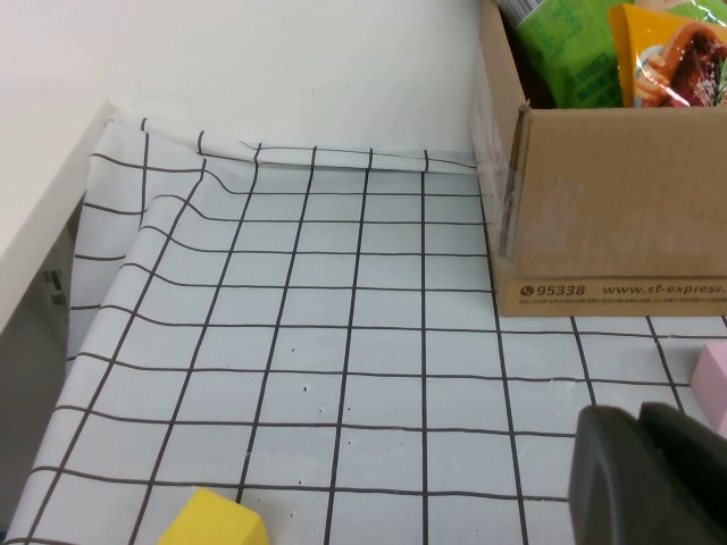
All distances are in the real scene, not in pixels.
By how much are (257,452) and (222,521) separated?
74 mm

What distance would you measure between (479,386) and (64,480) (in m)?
0.24

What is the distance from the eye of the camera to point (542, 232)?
41.0cm

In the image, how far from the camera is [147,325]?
473 millimetres

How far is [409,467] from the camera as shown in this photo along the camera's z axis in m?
0.38

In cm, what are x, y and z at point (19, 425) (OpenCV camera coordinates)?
(-23.8, 10.1, 48.5)

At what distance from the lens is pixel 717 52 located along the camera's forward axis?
0.39 meters

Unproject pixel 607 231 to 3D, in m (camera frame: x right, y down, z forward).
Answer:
(0.146, -0.030, 0.406)

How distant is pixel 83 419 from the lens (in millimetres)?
409

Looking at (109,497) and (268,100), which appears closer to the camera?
(109,497)

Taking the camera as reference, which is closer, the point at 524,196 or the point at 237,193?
the point at 524,196

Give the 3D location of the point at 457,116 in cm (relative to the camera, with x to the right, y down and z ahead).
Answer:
(8.7, -14.7, 60.9)

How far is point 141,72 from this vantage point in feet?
1.97

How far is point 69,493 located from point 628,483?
0.35m

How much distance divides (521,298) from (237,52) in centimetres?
32.2

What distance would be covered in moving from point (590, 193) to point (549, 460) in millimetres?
151

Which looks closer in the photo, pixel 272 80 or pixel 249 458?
pixel 249 458

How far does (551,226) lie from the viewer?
40.6 centimetres

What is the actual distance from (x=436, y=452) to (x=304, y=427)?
78 millimetres

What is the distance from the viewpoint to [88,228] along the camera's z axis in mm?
550

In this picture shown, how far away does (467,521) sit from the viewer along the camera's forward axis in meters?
0.35
